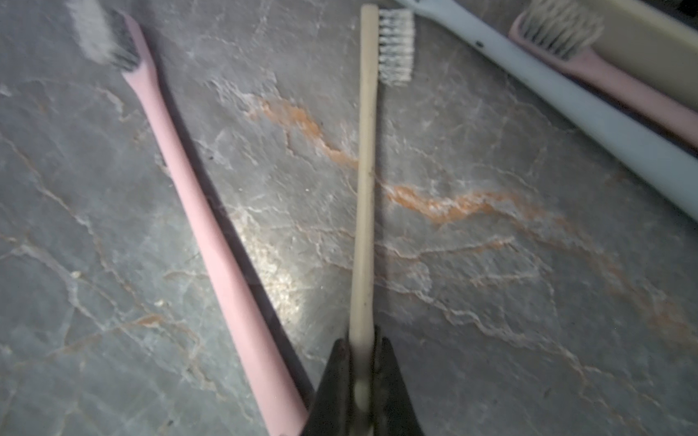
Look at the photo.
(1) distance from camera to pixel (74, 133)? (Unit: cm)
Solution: Close to 10.2 cm.
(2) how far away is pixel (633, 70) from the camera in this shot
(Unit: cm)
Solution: Around 7.8 cm.
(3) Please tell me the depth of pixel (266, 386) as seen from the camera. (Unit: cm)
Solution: About 9.8 cm from the camera.
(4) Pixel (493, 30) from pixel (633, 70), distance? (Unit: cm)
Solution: They're about 4.2 cm apart.
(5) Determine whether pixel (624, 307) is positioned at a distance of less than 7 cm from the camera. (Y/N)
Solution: N
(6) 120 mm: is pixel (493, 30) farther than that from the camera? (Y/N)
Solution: N
